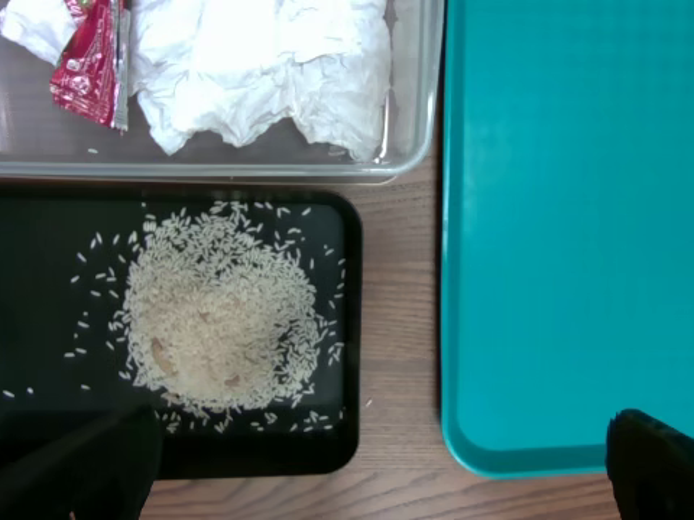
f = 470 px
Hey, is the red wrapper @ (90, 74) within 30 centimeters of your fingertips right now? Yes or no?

yes

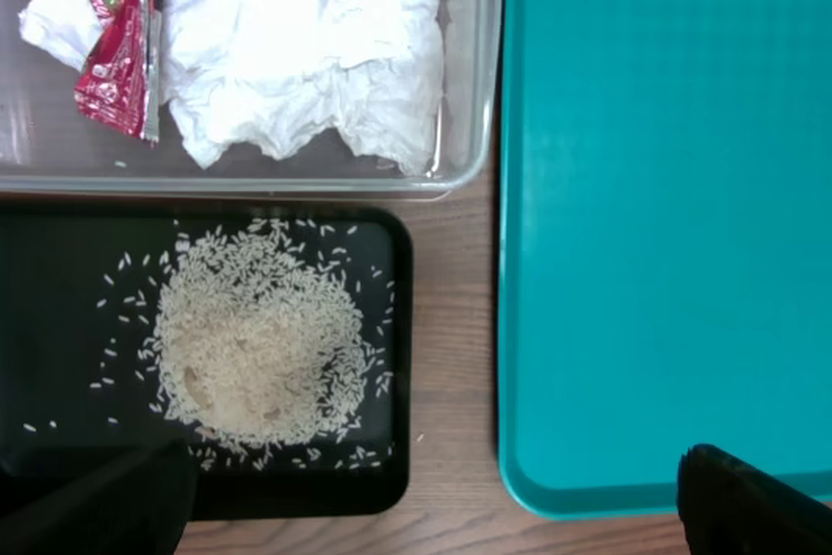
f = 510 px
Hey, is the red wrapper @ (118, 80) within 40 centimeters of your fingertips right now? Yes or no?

yes

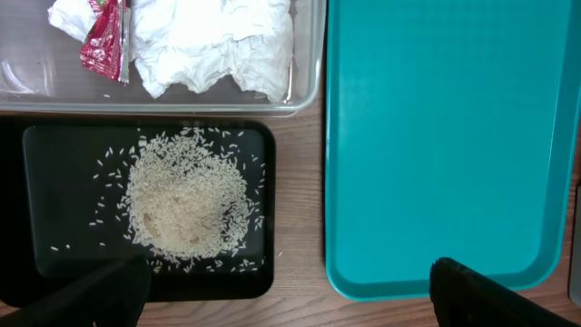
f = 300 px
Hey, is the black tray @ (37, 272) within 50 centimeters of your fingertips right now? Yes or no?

yes

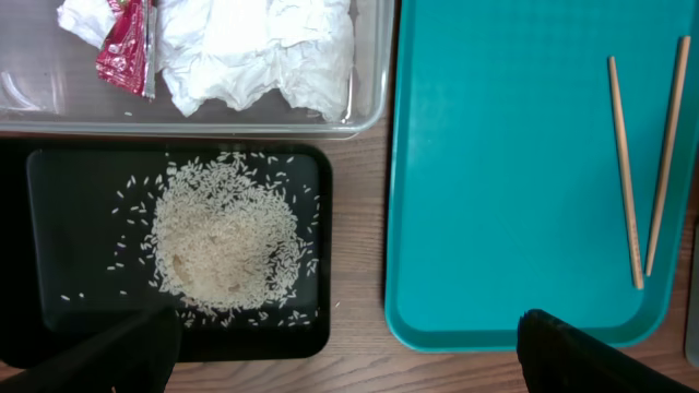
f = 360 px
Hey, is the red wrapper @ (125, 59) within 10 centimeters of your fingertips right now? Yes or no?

no

